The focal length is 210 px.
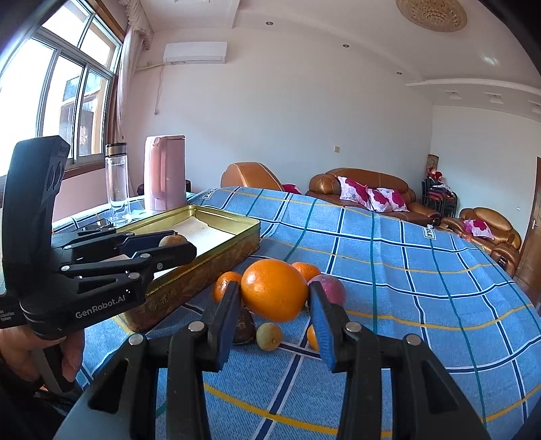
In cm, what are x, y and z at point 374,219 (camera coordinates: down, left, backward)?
(-3.3, -24.3, -45.7)

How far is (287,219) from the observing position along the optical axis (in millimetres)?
502

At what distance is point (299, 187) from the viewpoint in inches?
113.22

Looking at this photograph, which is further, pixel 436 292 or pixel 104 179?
pixel 104 179

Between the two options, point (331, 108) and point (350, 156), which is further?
point (350, 156)

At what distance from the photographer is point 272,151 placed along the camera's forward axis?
2.598m

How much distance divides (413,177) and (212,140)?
3714mm

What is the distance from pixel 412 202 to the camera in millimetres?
2912

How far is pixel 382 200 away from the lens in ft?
8.065

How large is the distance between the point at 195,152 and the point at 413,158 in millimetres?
3849

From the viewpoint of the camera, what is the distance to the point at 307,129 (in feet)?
8.470

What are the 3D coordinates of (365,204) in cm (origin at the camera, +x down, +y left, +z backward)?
(-34.9, -114.0, -236.2)

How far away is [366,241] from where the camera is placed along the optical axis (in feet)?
1.396

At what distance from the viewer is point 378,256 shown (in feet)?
1.265

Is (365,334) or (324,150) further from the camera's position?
(324,150)

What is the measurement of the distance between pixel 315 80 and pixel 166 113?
2.052 m

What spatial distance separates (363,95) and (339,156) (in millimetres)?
1170

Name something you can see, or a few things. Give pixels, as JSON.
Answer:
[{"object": "dark wrinkled fruit", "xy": [242, 327]}]
